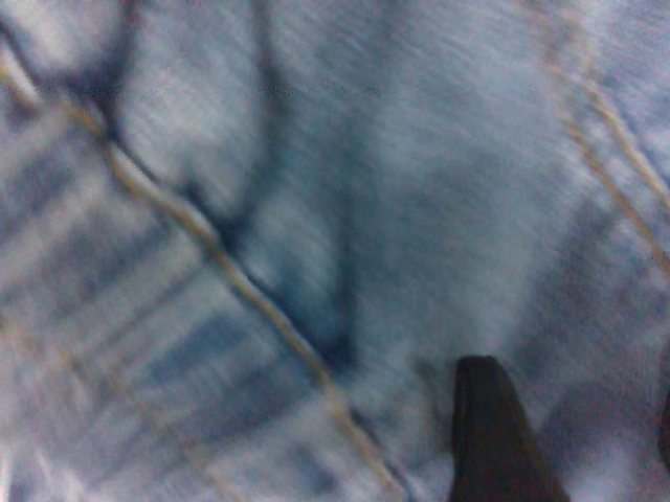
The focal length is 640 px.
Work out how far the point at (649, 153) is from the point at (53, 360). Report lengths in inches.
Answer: 4.8 in
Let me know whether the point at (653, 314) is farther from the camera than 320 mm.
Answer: No
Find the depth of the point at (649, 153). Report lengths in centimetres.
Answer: 13.0 cm
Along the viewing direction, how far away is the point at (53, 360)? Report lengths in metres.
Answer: 0.122 m
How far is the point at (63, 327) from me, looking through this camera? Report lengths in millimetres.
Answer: 121 mm
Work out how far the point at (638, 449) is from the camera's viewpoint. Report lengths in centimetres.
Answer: 12.4 cm
